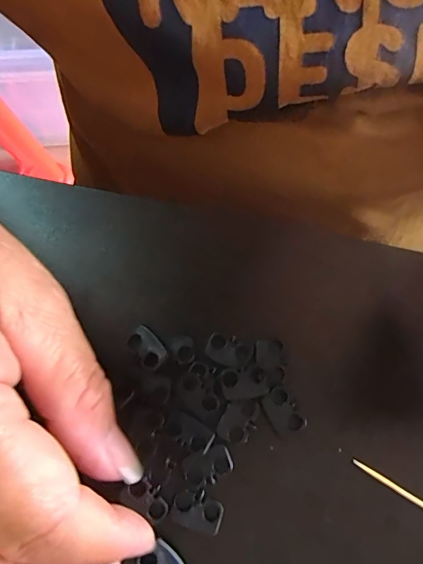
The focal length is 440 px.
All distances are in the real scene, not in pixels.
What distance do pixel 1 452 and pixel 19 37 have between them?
1248 millimetres

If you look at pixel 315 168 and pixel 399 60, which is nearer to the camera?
pixel 399 60

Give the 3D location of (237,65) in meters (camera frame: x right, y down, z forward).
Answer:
(0.009, -0.077, 0.160)

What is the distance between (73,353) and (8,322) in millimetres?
19

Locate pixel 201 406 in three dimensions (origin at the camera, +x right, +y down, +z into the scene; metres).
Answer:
(-0.004, 0.045, 0.158)

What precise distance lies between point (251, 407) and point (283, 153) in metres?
0.116

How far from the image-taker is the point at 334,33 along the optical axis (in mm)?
154

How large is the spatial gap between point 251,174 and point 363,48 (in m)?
0.077

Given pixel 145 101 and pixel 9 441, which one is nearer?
pixel 9 441

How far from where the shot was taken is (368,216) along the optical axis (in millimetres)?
220

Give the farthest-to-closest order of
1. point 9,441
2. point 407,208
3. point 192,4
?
point 407,208, point 192,4, point 9,441

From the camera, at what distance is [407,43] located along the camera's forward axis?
0.507 feet

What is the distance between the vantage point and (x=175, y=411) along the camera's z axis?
0.519 ft

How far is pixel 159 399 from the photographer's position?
0.522 feet

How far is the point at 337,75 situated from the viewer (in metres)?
0.158

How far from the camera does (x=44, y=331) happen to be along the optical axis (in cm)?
11.7

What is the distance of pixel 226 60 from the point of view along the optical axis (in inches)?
6.29

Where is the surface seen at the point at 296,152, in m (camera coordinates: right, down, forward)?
(0.039, -0.059, 0.203)

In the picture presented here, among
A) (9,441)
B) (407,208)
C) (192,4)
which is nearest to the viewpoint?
(9,441)

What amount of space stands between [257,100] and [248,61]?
0.014m

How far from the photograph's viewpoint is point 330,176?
20.5 cm
